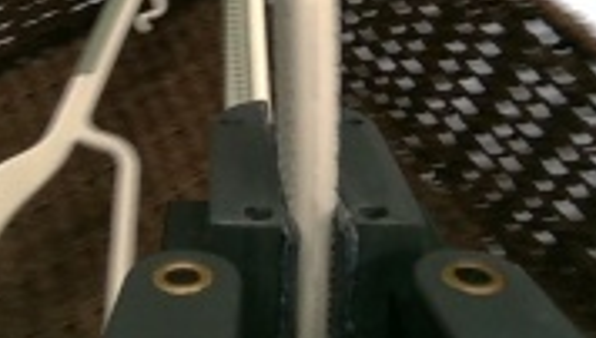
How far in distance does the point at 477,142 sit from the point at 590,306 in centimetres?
6.9

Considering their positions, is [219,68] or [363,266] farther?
[219,68]

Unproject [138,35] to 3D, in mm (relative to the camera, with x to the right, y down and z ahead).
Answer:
(-79, -66, 350)

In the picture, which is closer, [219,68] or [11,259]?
[11,259]

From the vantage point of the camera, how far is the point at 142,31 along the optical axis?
35.1cm

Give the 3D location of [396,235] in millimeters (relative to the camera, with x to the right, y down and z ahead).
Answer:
(10, 7, 81)

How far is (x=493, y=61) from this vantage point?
0.254 metres

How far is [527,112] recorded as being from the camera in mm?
252

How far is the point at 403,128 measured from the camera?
32.2cm

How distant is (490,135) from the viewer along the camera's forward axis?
0.902 ft

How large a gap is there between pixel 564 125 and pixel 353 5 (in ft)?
0.343

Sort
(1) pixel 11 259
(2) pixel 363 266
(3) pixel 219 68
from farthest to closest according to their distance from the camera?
(3) pixel 219 68 → (1) pixel 11 259 → (2) pixel 363 266

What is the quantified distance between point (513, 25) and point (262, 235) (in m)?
0.180

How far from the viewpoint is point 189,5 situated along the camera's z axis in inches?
14.38

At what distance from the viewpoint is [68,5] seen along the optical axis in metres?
0.332

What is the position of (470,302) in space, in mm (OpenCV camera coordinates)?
(16, 12, 71)

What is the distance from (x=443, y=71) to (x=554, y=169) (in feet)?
0.174

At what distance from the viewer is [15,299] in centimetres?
27.6

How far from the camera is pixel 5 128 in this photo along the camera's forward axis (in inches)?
12.27

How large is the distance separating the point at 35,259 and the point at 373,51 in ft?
0.537

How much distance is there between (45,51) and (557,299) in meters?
0.247

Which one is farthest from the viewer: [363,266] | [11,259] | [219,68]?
[219,68]
